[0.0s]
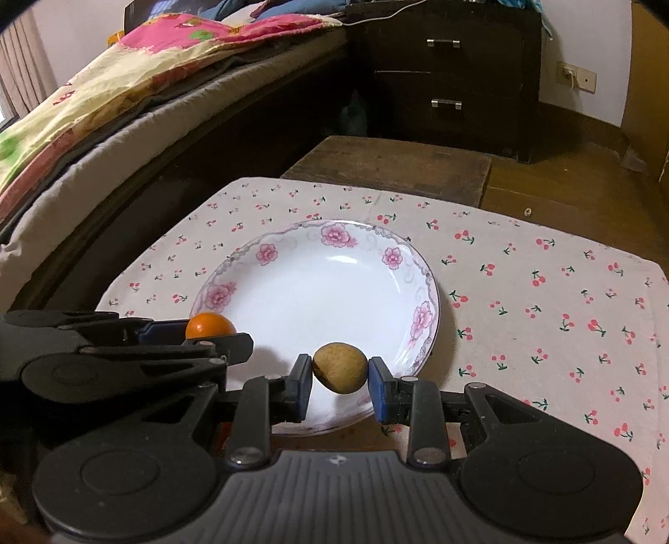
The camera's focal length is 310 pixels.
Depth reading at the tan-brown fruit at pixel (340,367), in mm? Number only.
135
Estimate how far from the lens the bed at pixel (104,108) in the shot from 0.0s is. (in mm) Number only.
277
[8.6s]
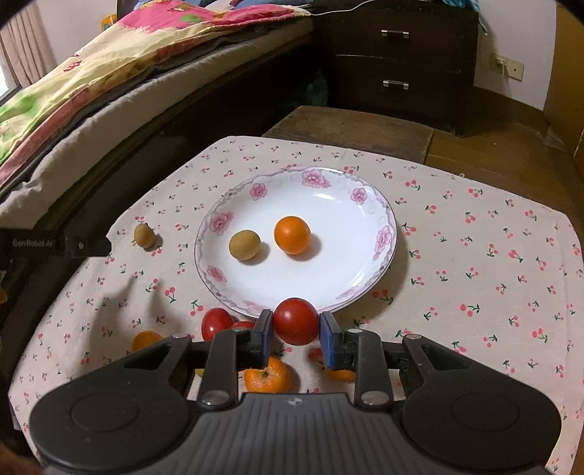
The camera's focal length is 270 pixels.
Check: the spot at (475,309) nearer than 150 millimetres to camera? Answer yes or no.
No
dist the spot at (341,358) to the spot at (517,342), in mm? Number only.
188
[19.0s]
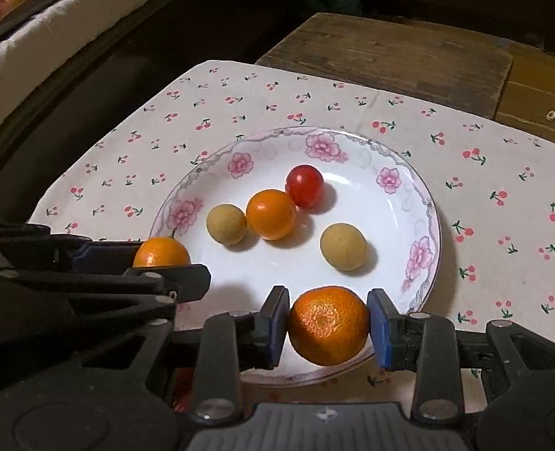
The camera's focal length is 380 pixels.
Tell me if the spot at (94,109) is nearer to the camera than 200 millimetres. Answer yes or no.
No
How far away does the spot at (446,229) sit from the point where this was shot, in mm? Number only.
239
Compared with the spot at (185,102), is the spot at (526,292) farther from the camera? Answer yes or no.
No
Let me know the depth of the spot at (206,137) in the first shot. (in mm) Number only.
433
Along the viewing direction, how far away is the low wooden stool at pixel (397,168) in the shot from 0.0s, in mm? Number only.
390
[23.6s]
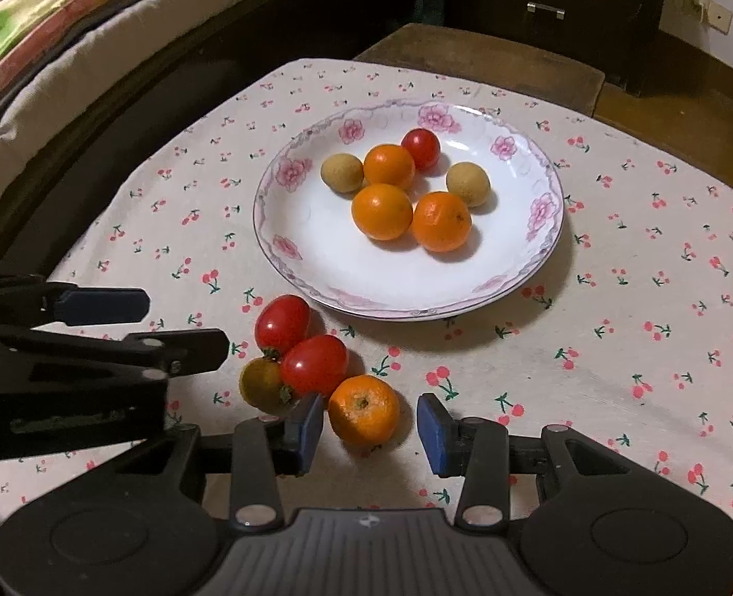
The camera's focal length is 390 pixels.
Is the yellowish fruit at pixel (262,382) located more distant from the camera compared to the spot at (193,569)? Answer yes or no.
Yes
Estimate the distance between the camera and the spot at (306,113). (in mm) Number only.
330
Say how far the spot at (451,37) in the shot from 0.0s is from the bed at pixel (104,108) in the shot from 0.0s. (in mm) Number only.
826
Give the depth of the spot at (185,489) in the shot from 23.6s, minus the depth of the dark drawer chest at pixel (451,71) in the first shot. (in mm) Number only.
-615
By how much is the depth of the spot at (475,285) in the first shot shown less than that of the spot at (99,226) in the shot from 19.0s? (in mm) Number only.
70
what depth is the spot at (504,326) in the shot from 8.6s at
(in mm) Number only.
177
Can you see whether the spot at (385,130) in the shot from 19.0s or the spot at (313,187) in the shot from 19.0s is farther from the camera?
spot at (385,130) in the shot from 19.0s
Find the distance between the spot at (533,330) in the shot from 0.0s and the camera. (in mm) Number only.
200
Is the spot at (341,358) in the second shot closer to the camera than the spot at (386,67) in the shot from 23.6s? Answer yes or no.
Yes
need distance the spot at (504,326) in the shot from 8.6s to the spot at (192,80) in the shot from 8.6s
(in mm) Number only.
584
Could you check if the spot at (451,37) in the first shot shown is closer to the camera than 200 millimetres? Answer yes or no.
No
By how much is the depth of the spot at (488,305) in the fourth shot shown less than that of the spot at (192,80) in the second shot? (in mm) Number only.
203
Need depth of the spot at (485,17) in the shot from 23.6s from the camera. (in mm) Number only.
756
